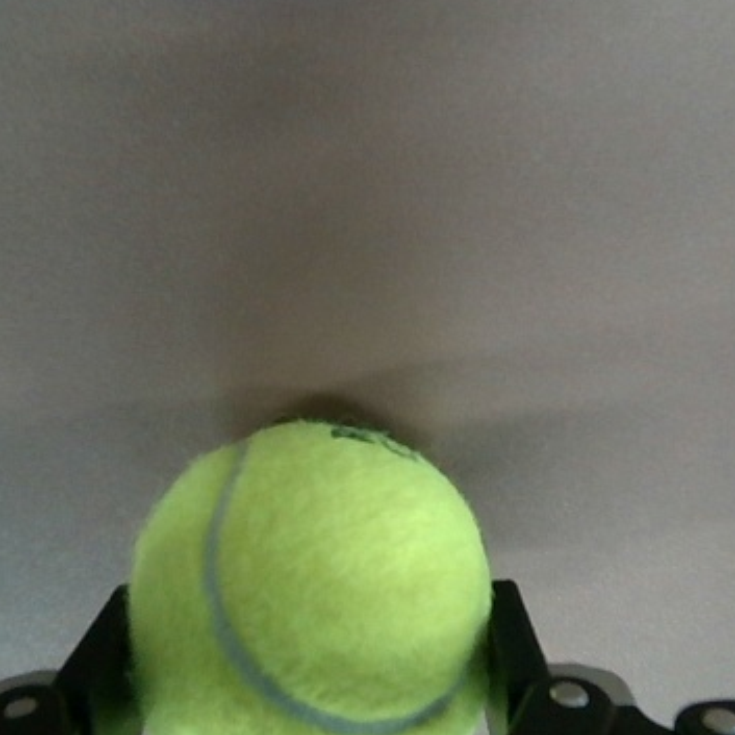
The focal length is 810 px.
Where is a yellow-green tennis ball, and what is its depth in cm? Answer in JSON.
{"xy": [311, 579], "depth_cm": 12.1}
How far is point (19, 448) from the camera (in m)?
0.158
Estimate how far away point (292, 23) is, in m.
0.120
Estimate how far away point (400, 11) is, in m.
0.119
